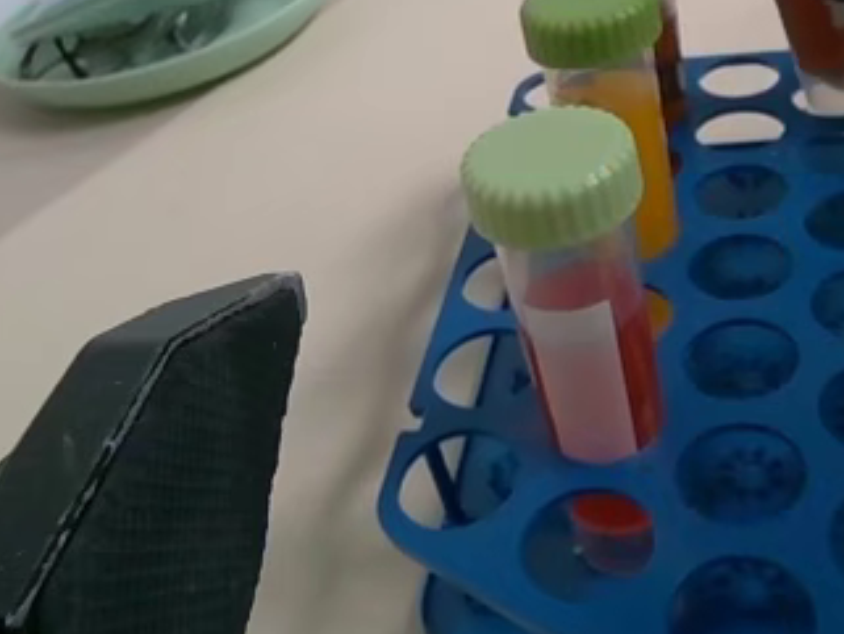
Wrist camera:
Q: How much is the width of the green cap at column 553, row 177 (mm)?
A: 33 millimeters
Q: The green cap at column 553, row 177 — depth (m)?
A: 0.191 meters
